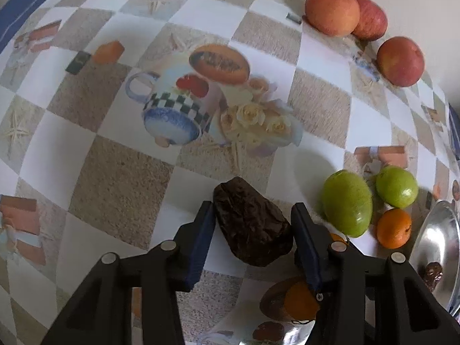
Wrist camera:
If the small orange fruit located at (x=394, y=227) were packed so it is in the same image column as the wrinkled dark-brown fruit located at (x=257, y=232), would that mean pushing it left?
yes
Would pushing the small orange fruit located at (x=394, y=227) away from the wrinkled dark-brown fruit located at (x=257, y=232) send it rightward in this image?
yes
